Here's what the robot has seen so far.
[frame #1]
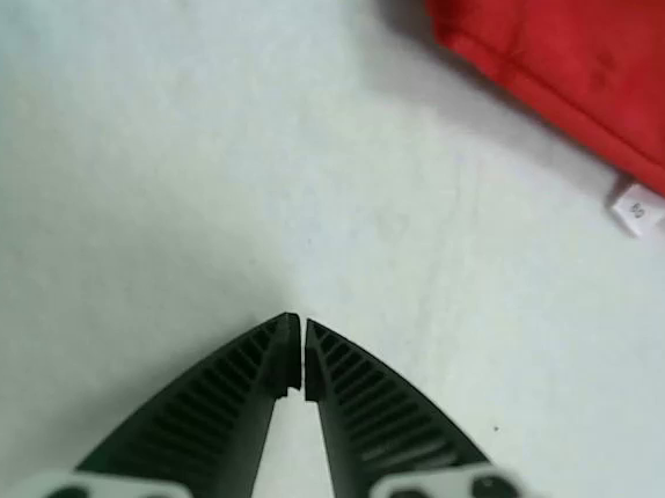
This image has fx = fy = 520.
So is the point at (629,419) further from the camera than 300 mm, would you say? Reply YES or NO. NO
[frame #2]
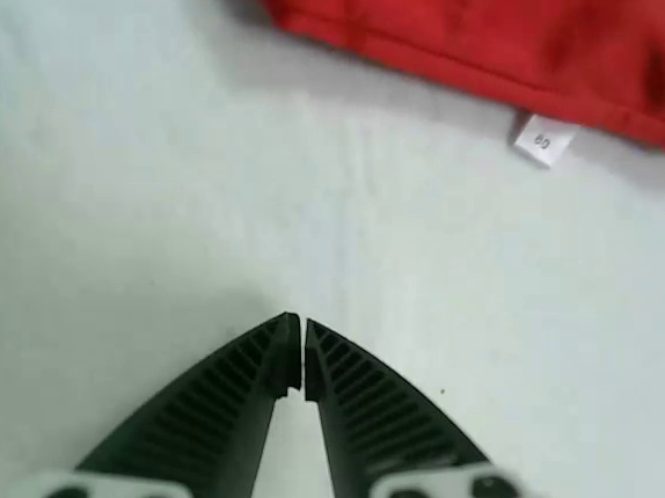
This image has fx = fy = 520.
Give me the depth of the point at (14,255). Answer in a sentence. I'd estimate 121 mm.
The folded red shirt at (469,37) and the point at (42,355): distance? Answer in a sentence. That's roughly 127 mm.
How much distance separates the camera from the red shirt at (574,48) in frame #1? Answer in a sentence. Its depth is about 128 mm.
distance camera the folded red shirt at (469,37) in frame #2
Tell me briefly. Maybe 130 mm.
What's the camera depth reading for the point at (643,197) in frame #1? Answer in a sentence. The camera is 152 mm from the point at (643,197) in frame #1.
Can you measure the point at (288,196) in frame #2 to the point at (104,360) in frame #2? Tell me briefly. ~59 mm
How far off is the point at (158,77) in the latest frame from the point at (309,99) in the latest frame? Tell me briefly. Close to 38 mm.
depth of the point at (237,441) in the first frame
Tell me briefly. 89 mm, roughly.
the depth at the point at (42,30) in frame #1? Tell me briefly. Depth: 115 mm.
